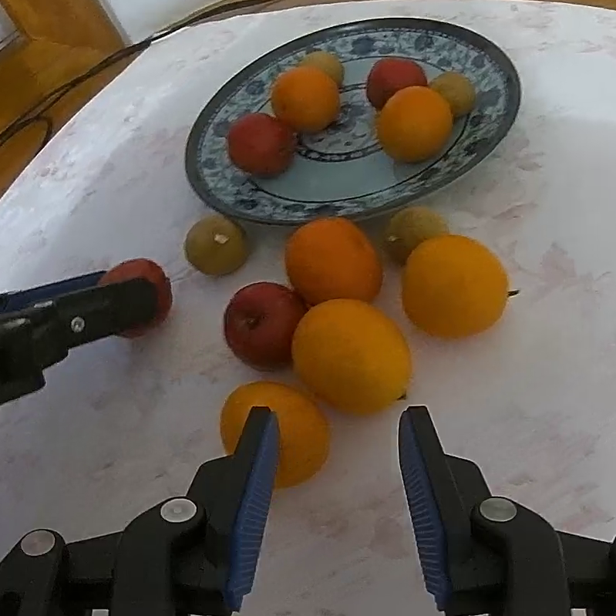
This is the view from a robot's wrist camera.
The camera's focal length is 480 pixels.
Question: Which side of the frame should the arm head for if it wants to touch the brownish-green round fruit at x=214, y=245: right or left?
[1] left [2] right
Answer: 1

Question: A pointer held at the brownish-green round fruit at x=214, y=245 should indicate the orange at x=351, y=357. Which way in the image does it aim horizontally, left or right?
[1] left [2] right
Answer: 2

